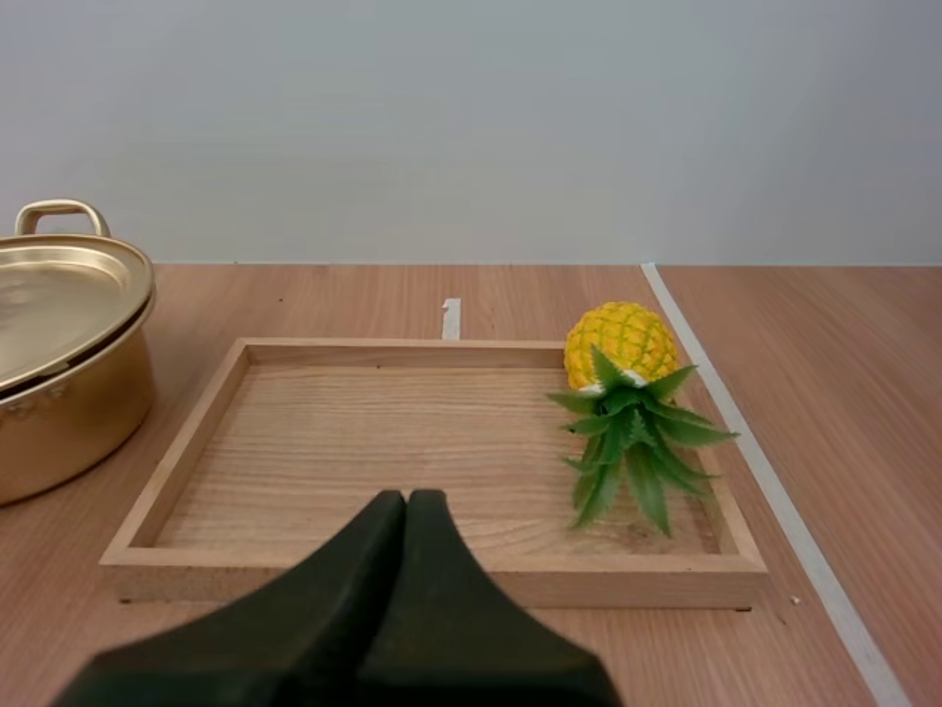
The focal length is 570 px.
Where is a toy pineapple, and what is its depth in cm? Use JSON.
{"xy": [626, 379], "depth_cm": 25.2}
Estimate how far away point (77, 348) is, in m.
0.25
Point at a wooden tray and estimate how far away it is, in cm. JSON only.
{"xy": [305, 426], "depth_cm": 30.8}
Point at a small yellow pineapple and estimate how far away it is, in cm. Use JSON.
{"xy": [626, 330], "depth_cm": 28.2}
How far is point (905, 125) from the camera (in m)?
0.42
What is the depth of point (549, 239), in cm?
47.3
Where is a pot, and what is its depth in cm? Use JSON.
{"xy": [77, 290], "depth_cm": 30.0}
